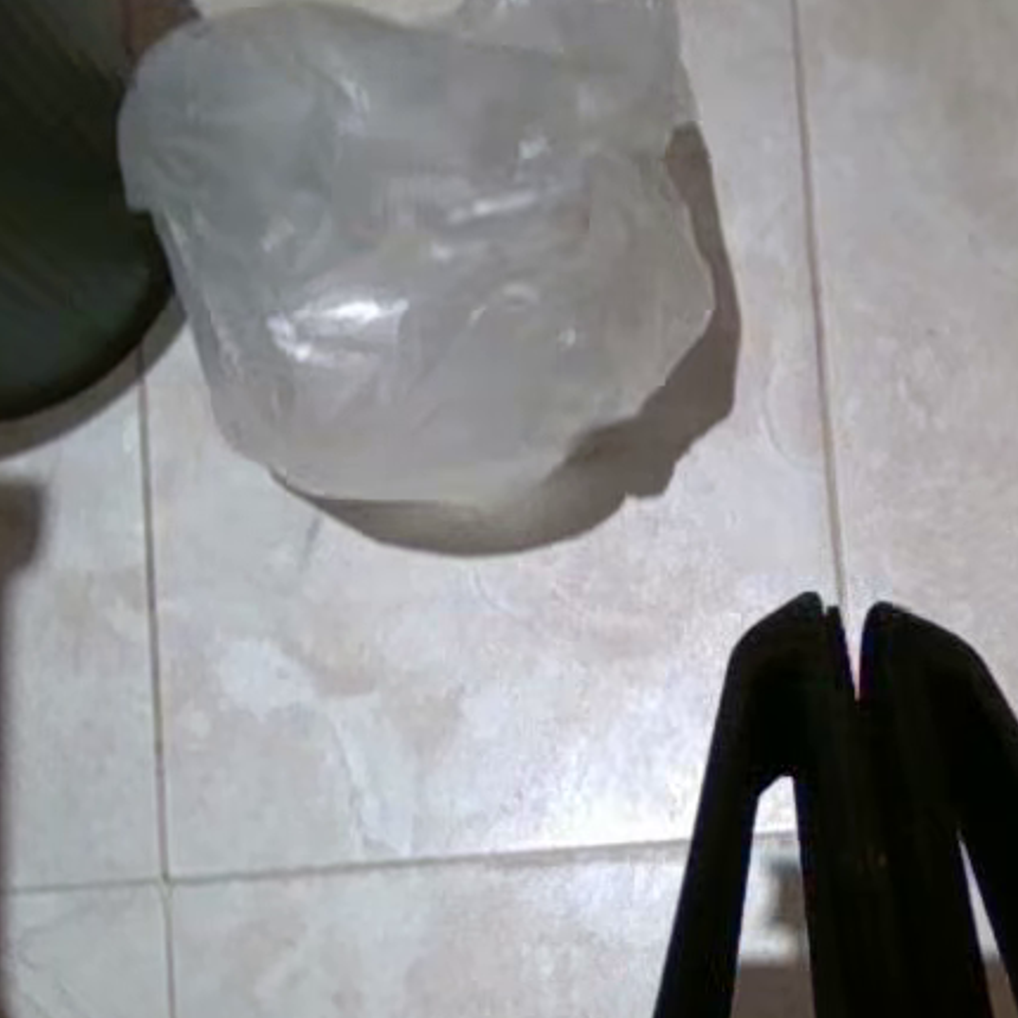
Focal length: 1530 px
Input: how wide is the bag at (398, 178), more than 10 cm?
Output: yes
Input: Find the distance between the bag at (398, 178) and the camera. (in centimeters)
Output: 47.6 cm
